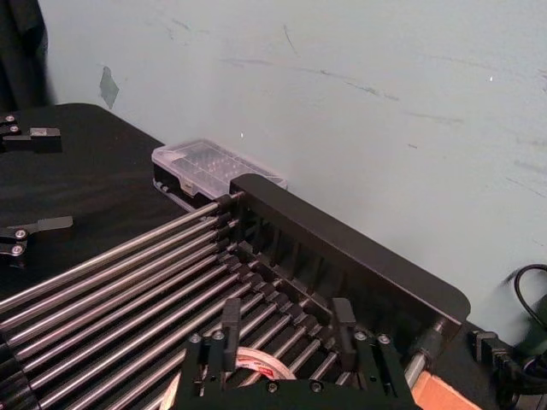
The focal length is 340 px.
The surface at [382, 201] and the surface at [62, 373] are 30.0 centimeters apart.
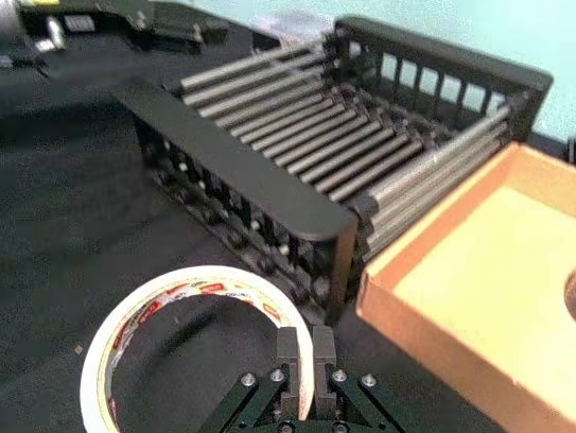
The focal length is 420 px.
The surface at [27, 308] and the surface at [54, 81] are 36.6 centimeters apart.
